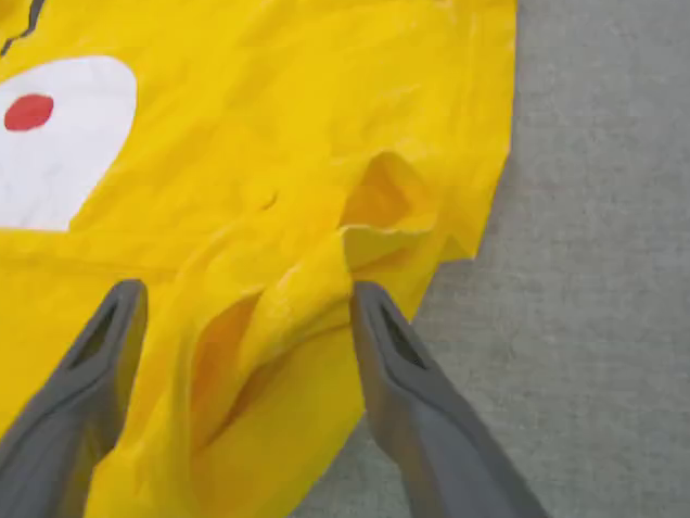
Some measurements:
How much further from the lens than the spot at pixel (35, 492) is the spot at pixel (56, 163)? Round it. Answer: I'd say 14 cm.
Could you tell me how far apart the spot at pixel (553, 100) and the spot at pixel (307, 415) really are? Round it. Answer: Straight line: 14 cm.
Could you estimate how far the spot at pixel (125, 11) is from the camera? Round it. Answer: Close to 24 cm.
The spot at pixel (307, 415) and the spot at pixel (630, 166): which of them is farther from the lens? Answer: I'd go with the spot at pixel (630, 166).
